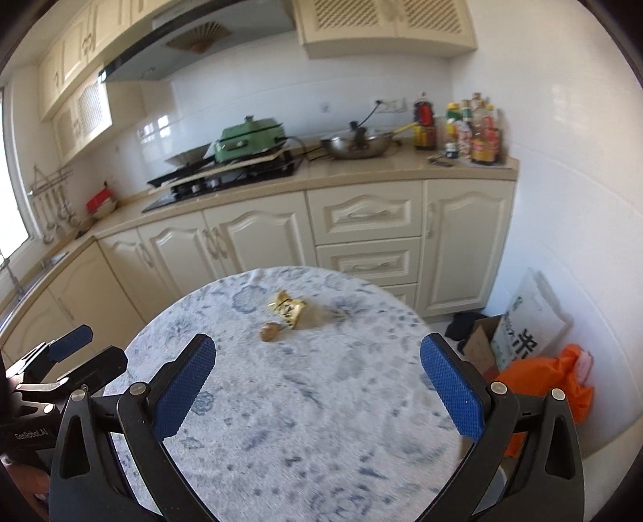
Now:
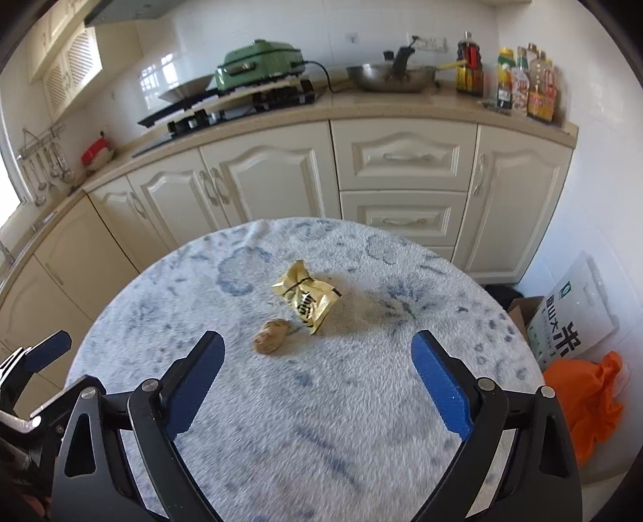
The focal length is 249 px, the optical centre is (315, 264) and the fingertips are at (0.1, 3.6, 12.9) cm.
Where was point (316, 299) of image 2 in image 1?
[294, 307]
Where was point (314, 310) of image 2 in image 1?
[293, 314]
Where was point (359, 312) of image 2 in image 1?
[318, 316]
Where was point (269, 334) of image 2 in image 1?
[267, 328]
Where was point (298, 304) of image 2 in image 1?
[284, 312]
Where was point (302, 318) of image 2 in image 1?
[286, 320]
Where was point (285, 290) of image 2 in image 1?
[276, 306]
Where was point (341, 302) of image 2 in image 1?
[309, 312]
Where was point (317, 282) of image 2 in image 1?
[294, 300]
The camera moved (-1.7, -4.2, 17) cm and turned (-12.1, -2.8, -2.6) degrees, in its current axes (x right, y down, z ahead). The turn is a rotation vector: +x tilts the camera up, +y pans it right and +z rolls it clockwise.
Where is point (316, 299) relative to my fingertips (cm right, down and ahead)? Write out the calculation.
In image 1: (294, 307)
Lens distortion: small
Corrected for the turn = (294, 307) rotated by (12.1, 2.8, 2.6) degrees = (306, 253)
Parallax in y = 253 - 299 = -46 px
Pixels from centre = 253 - 264 = -11 px
Depth = (focal length × move down - pixels from centre × move ahead) / parallax = (249 × (-4.2) - (-11) × 17) / (-46) = (-1045.8 - (-187)) / (-46) = -858.8 / (-46) = 18.7 cm
Right of the camera = (x - centre x) × depth / focal length = (316 - 315) × 18.7 / 249 = 0.1 cm
Down from the camera = (y - centre y) × depth / focal length = (299 - 264) × 18.7 / 249 = 2.6 cm
Offset = (right, down, depth) - fingertips = (0.1, 2.6, 18.7) - (0.1, 3.6, 12.9) = (0.0, -1.0, 5.8) cm
Between the fingers? no
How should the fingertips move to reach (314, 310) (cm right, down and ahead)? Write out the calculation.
In image 1: (293, 314)
Lens distortion: small
Corrected for the turn = (293, 314) rotated by (12.1, 2.8, 2.6) degrees = (305, 260)
Parallax in y = 260 - 310 = -50 px
Pixels from centre = 260 - 264 = -4 px
Depth = (focal length × move down - pixels from centre × move ahead) / parallax = (249 × (-4.2) - (-4) × 17) / (-50) = (-1045.8 - (-68)) / (-50) = -977.8 / (-50) = 19.6 cm
Right of the camera = (x - centre x) × depth / focal length = (314 - 315) × 19.6 / 249 = -0.1 cm
Down from the camera = (y - centre y) × depth / focal length = (310 - 264) × 19.6 / 249 = 3.6 cm
Offset = (right, down, depth) - fingertips = (-0.1, 3.6, 19.6) - (0.1, 3.6, 12.9) = (-0.2, 0.0, 6.7) cm
Between the fingers? no
